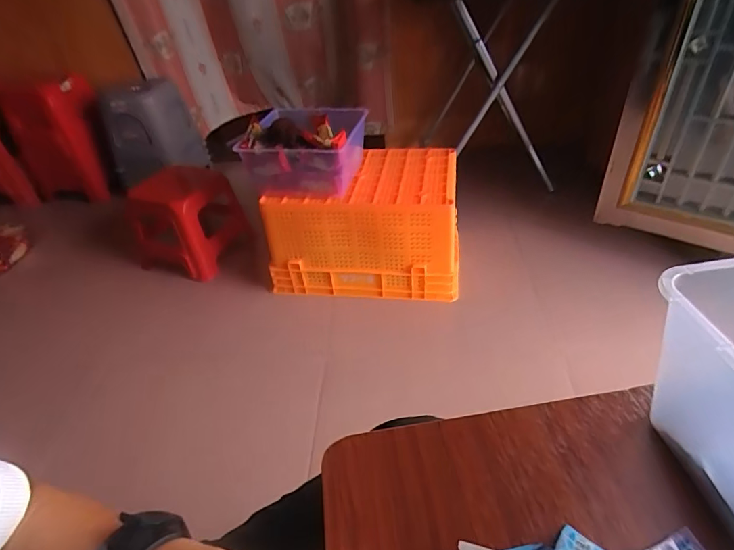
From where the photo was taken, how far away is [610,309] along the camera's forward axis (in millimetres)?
1217

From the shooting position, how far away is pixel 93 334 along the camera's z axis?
188.5 centimetres

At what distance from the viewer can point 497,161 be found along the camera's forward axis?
5.325 ft

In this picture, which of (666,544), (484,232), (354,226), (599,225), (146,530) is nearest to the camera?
(146,530)

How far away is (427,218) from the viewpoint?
1.125m

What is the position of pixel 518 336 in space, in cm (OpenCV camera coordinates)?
(46.1, 18.6, 132.9)

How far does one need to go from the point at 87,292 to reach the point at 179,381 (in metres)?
0.552

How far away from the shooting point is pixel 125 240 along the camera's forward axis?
1736mm

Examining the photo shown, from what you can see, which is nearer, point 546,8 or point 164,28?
point 546,8

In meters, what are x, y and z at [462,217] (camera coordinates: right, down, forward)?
(0.328, -0.196, 1.506)

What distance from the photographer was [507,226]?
4.802ft

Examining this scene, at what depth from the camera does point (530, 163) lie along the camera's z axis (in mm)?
1625

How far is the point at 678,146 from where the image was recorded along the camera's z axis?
1113 millimetres

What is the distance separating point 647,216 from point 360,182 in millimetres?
822

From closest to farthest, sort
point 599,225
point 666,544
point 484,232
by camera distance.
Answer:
1. point 666,544
2. point 599,225
3. point 484,232

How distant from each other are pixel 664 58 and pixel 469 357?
3.122 ft

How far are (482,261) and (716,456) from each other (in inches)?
44.00

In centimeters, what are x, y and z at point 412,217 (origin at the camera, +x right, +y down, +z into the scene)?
(11.7, -14.8, 112.8)

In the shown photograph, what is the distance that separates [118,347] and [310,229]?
1.210 metres

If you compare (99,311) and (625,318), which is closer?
(625,318)

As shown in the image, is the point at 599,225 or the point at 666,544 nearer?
the point at 666,544

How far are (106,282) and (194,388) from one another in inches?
22.97

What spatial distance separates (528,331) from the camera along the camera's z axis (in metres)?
1.314
